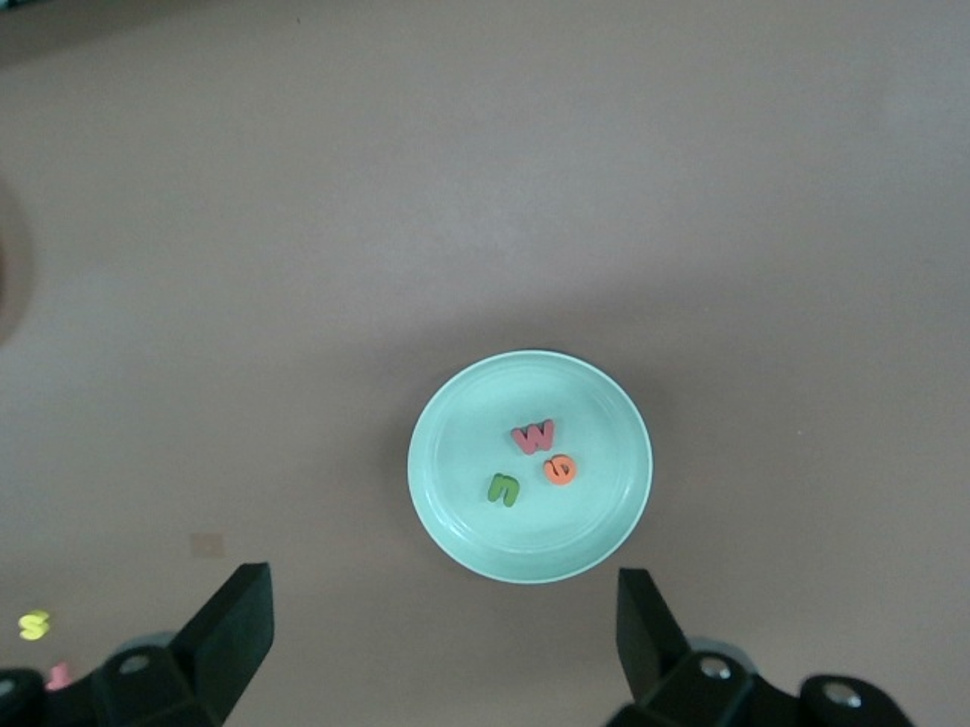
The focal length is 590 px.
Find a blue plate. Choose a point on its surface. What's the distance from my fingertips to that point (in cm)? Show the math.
Where the fingertips would meet: at (450, 579), depth ≈ 16.4 cm
Blue plate: at (547, 536), depth ≈ 50.8 cm
Forward = object depth - fingertip depth = 50.8 - 16.4 = 34.4 cm
Right of the fingertips ≈ 6.2 cm
Down from the fingertips ≈ 8.9 cm
Total distance = √(forward² + right² + down²) = √(34.4² + 6.2² + 8.9²) = 36.1 cm
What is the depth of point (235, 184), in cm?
47.3
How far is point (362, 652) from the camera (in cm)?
53.7
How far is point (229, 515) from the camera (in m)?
0.519
